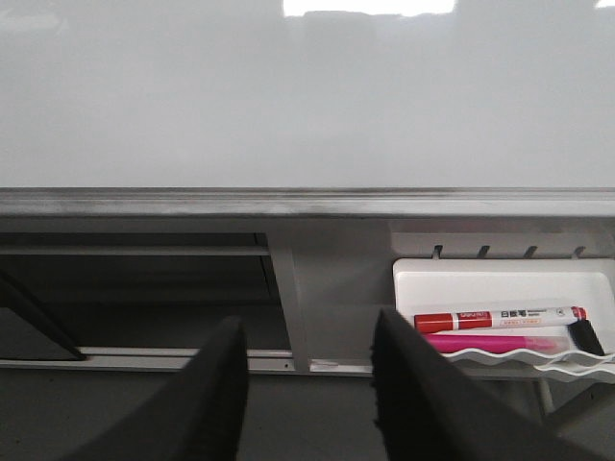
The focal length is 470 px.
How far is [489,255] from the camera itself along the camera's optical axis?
427 mm

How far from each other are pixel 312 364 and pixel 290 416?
445 millimetres

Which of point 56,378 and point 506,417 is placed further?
point 56,378

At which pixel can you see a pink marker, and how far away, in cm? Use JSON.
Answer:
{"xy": [495, 340], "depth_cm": 39.5}

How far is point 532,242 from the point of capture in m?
0.403

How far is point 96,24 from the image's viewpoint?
273 millimetres

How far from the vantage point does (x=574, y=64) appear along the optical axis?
0.263 metres

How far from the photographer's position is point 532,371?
0.415m

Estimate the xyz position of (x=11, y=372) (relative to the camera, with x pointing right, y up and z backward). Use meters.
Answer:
(-0.703, -0.355, -1.109)

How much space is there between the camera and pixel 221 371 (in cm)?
8.6

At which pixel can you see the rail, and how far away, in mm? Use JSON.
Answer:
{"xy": [307, 202], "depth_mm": 308}

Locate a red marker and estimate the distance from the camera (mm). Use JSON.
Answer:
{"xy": [500, 318], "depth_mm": 406}

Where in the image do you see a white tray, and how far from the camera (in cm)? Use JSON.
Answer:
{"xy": [500, 279], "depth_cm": 43.3}

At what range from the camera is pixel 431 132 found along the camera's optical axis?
28.6cm

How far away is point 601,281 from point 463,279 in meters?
0.119

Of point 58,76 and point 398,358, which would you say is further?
point 58,76

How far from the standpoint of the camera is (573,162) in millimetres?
288

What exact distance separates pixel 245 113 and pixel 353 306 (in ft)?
0.928

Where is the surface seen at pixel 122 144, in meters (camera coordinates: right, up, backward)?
(-0.121, 0.048, -0.302)

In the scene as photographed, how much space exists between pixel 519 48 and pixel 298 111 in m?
0.128

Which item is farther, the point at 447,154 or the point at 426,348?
the point at 447,154
